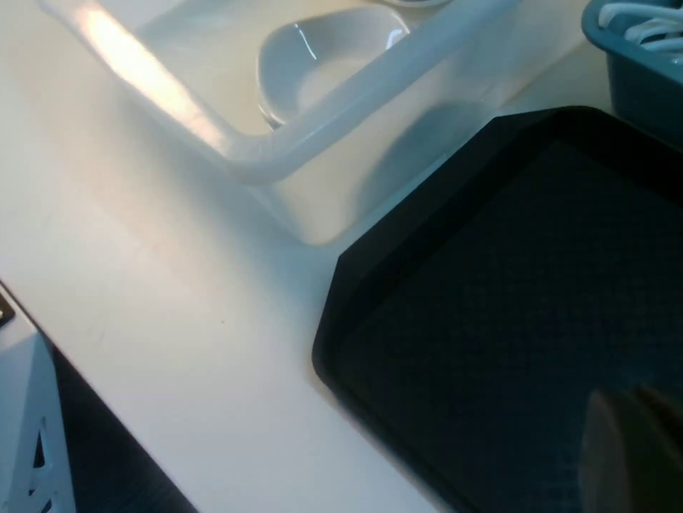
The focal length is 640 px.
Query: From the camera's viewpoint, is the point at (25, 106) closer in than the point at (252, 461)? (yes/no)
Result: No
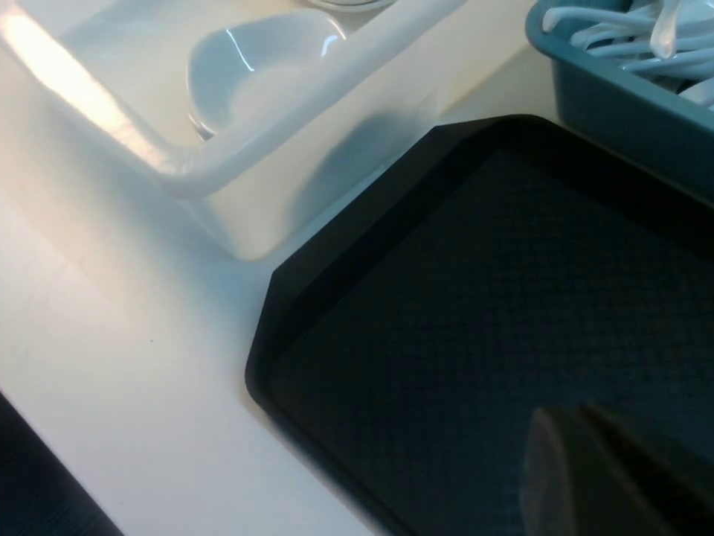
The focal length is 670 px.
Query: From the camera's viewpoint, is the point at (505, 77) closer in than the point at (447, 36)? (yes/no)
Result: No
